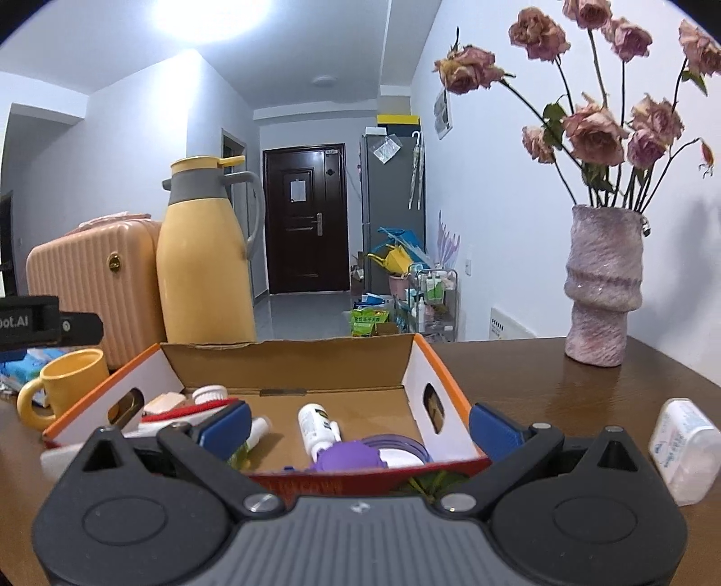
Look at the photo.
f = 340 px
### Tell me how much more distant the point at (392, 281) is than the point at (158, 536).
A) 2.70 meters
B) 1.33 meters
A) 2.70 meters

### dist the point at (411, 61) to the point at (389, 177)?
A) 1.24 meters
B) 0.87 meters
A) 1.24 meters

### Between the point at (440, 232) and the point at (425, 58), what's the distance?
A) 1.60 meters
B) 3.14 meters
A) 1.60 meters

### Quick one: depth of the point at (425, 58)?
A) 2.13 meters
B) 3.69 meters
C) 6.39 meters
D) 11.06 meters
A) 2.13 meters

### Is the separation between the point at (440, 232) and the camera under 4 meters?
A) Yes
B) No
A) Yes

### is the point at (411, 61) nearer to camera compared to the point at (435, 270)
A) Yes
B) No
B) No

### What depth does the camera see the point at (389, 177) at?
A) 0.36 meters
B) 0.72 meters
C) 1.41 meters
D) 2.78 meters
D) 2.78 meters

### Roughly how far is the point at (435, 270) from the point at (158, 536) in the actual scene?
A) 4.28 meters
B) 2.01 meters
B) 2.01 meters

